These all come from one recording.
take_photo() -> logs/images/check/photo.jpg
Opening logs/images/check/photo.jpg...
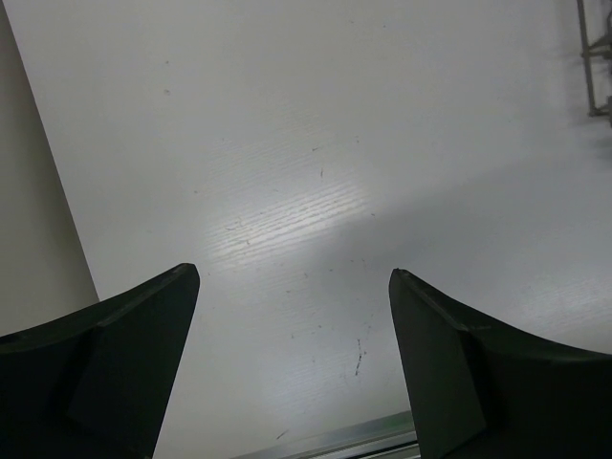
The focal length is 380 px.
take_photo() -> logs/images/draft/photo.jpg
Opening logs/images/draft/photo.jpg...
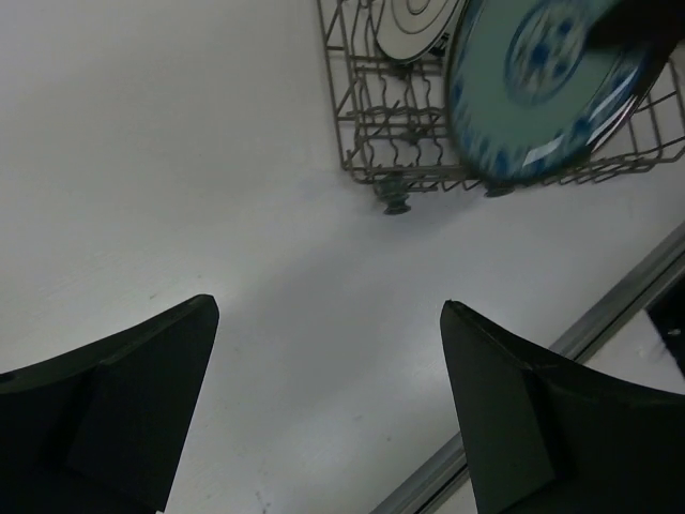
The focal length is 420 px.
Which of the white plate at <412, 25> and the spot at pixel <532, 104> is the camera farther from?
That would be the white plate at <412, 25>.
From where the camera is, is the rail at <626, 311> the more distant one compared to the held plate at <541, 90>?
yes
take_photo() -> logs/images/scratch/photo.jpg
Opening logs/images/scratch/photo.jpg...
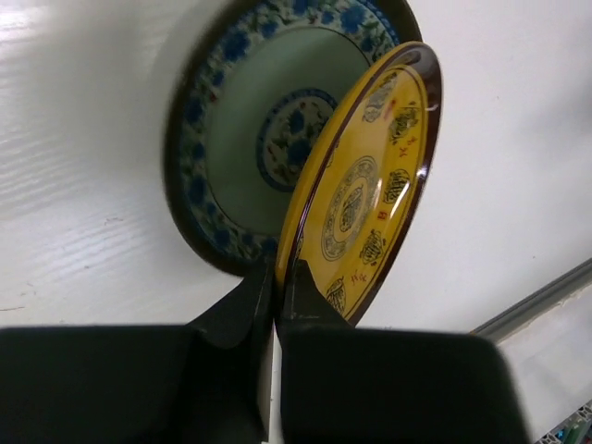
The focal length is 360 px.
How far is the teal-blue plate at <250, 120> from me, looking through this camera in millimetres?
It's 174 millimeters away.
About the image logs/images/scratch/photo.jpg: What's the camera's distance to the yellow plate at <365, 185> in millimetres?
196 millimeters.
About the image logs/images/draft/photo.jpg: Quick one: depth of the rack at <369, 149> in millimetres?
The depth is 475 millimeters.
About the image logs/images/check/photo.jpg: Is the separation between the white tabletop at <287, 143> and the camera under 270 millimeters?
no
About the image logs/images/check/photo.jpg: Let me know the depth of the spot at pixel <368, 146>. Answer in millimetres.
Roughly 394 millimeters from the viewpoint.
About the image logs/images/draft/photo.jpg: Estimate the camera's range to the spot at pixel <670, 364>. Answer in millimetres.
About 551 millimeters from the camera.
